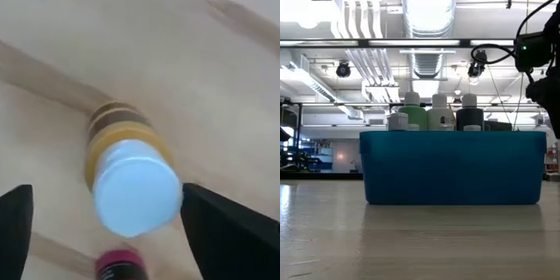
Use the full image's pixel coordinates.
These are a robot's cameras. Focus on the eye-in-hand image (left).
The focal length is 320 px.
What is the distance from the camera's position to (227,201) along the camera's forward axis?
9.6 centimetres

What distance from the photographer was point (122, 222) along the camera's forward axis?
9.8 centimetres

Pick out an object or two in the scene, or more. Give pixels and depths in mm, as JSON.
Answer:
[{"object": "yellow-brown bottle", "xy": [125, 153], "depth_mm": 101}]

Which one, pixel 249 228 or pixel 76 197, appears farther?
pixel 76 197

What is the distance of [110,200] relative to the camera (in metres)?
0.097

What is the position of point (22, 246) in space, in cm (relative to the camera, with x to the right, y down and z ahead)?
(-3.4, 3.1, 8.9)

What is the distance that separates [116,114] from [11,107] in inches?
2.75

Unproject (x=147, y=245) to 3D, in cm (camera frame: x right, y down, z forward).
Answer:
(0.4, 7.0, 21.7)

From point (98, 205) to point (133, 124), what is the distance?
0.041m

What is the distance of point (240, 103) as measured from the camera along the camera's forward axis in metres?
0.200

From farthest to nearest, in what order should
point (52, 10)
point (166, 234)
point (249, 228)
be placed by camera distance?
point (166, 234) > point (52, 10) > point (249, 228)

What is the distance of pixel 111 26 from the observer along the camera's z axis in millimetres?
179

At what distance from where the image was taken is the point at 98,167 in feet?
0.352

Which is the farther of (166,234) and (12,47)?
(166,234)

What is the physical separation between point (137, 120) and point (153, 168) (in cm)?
4.5

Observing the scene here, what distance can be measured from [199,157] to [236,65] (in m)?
0.057

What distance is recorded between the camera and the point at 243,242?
0.253 ft

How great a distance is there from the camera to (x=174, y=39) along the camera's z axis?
0.609 feet
